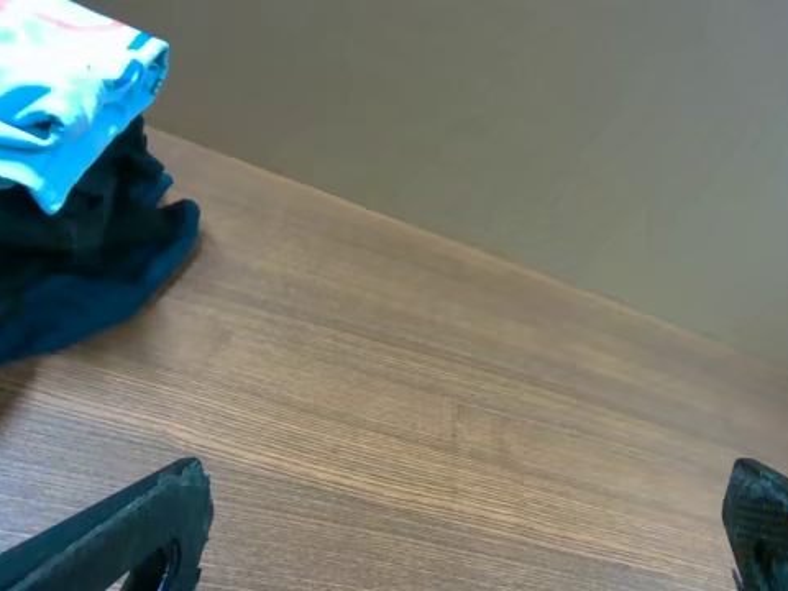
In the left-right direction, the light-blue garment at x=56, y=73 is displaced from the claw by 21.4 centimetres left.
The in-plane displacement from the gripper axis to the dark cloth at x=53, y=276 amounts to 23.3 centimetres left and 4.7 centimetres down.
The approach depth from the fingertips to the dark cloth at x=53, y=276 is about 19.7 centimetres.
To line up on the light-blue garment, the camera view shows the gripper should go up.
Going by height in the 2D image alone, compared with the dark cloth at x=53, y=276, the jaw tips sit lower.
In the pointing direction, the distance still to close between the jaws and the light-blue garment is 22.3 centimetres.
